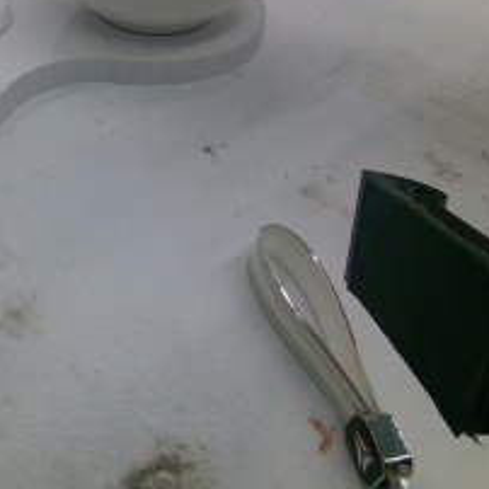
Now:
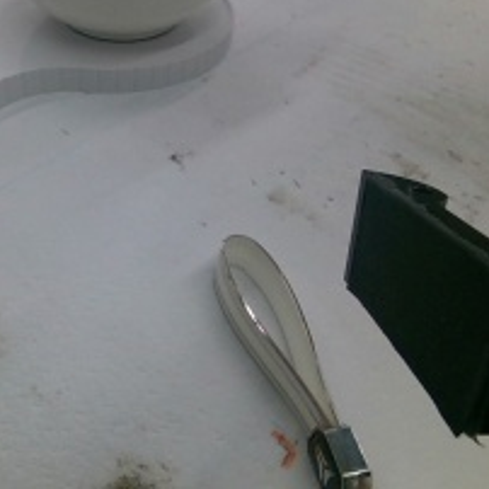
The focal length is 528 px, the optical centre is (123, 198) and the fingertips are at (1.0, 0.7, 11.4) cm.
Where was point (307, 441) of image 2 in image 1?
[345, 428]
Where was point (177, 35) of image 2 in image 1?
[210, 30]
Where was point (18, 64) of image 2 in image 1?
[51, 53]
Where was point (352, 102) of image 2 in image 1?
[383, 102]
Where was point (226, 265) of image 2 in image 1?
[262, 254]
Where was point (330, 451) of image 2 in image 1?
[371, 437]
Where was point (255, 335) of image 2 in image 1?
[293, 322]
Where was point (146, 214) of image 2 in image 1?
[181, 203]
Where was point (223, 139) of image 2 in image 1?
[256, 133]
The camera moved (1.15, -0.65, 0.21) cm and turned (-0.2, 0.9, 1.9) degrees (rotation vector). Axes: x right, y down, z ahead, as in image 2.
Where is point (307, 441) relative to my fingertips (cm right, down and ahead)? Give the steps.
Same point in image 1: (345, 428)
Lens distortion: small
Without the rotation = (345, 428) rotated by (0.2, -0.9, -1.9) degrees = (342, 417)
Parallax in x = 342 - 307 = 35 px
Pixels from centre = 342 - 123 = 219 px
Depth = (focal length · move right - pixels from centre · move ahead) / parallax = (528 · 1.15 - 219 · 0.21) / 35 = (607.2 - 45.99) / 35 = 561.21 / 35 = 16.0 cm
Right of the camera = (x - centre x) · depth / focal length = (307 - 123) · 16.0 / 528 = 5.6 cm
Down from the camera = (y - centre y) · depth / focal length = (441 - 198) · 16.0 / 528 = 7.4 cm
Offset = (right, down, depth) - fingertips = (5.6, 7.4, 16.0) - (1.0, 0.7, 11.4) = (4.6, 6.7, 4.6) cm
Between the fingers? no
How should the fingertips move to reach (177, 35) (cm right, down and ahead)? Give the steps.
Same point in image 1: (210, 30)
Lens distortion: small
Without the rotation = (210, 30) rotated by (0.2, -0.9, -1.9) degrees = (196, 26)
Parallax in x = 196 - 177 = 19 px
Pixels from centre = 196 - 123 = 73 px
Depth = (focal length · move right - pixels from centre · move ahead) / parallax = (528 · 1.15 - 73 · 0.21) / 19 = (607.2 - 15.33) / 19 = 591.87 / 19 = 31.2 cm
Right of the camera = (x - centre x) · depth / focal length = (177 - 123) · 31.2 / 528 = 3.2 cm
Down from the camera = (y - centre y) · depth / focal length = (35 - 198) · 31.2 / 528 = -9.6 cm
Offset = (right, down, depth) - fingertips = (3.2, -9.6, 31.2) - (1.0, 0.7, 11.4) = (2.2, -10.3, 19.8) cm
Between the fingers? no
